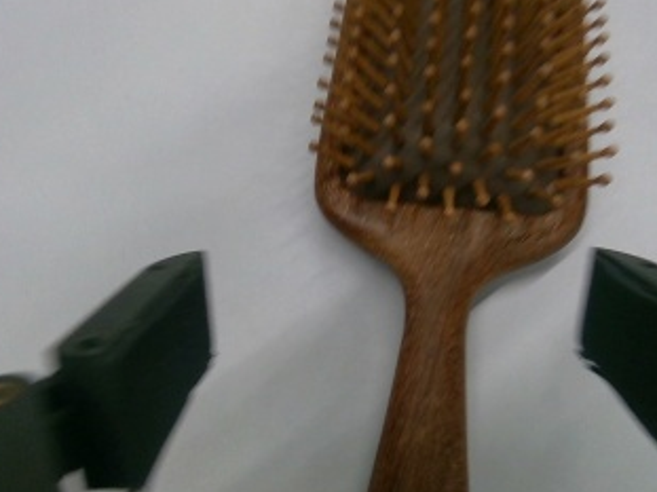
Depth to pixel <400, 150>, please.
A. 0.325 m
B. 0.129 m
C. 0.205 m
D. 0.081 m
B. 0.129 m
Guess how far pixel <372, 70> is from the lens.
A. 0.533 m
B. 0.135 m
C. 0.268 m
B. 0.135 m
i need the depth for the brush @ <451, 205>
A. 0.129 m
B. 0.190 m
A. 0.129 m
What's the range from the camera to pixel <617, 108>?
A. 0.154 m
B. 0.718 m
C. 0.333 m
A. 0.154 m
